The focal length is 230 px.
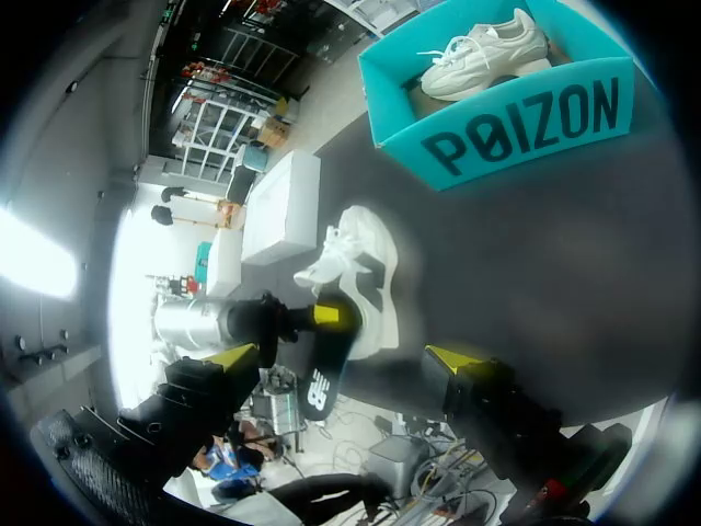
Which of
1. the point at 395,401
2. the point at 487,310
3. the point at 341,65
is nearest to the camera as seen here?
the point at 487,310

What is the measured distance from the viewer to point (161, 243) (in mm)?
3438

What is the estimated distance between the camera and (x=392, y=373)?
0.39 m

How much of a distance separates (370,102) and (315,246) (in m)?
0.40

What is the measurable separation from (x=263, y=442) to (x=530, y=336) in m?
2.80

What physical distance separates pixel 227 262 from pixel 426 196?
3.508ft

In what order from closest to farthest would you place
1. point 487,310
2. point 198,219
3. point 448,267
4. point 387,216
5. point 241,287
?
point 487,310
point 448,267
point 387,216
point 241,287
point 198,219

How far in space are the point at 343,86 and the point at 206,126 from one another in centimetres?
259.4

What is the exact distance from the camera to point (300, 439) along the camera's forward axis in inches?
73.03

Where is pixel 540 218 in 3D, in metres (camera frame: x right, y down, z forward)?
(0.269, -0.063, 0.226)

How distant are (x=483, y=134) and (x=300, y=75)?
4.57 meters

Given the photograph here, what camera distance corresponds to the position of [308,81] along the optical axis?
283.0 centimetres

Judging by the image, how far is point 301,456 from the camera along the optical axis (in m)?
1.82

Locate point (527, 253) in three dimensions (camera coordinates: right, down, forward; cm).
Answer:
(24.9, -1.4, 24.1)

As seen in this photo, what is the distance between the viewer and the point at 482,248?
295 millimetres

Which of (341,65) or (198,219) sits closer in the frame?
(341,65)

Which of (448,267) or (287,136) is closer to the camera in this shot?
(448,267)

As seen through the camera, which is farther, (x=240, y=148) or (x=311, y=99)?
(x=240, y=148)

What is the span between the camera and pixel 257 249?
69.1 centimetres

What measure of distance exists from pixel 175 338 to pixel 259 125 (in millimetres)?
3426

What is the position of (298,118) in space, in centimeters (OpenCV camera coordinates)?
(-64.2, -207.2, 278.7)

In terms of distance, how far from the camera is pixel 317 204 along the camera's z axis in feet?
2.09

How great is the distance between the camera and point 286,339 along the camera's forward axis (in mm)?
399
